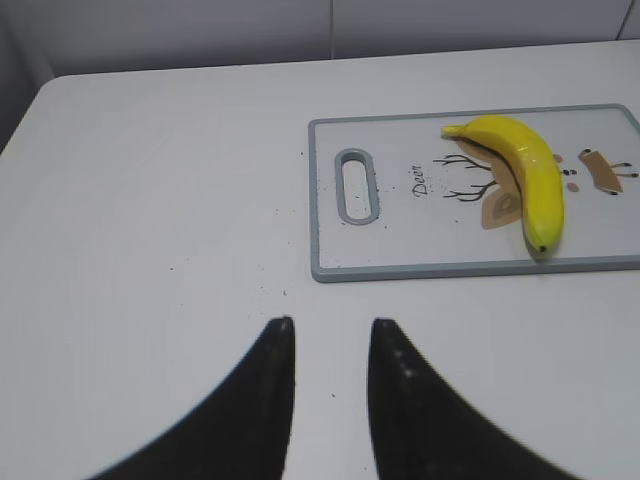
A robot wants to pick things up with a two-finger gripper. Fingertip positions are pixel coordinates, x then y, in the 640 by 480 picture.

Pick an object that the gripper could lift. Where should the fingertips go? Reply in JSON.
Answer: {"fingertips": [[489, 188], [566, 172]]}

